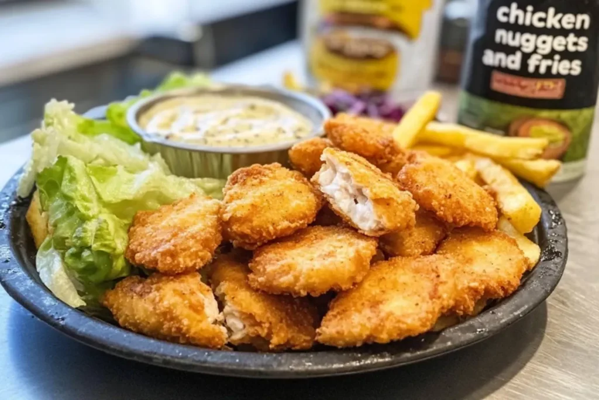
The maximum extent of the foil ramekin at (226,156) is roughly 7.5cm.
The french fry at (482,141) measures 0.8cm across.
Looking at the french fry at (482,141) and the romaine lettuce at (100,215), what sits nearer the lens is the romaine lettuce.
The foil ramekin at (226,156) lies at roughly 40.5cm from the camera.
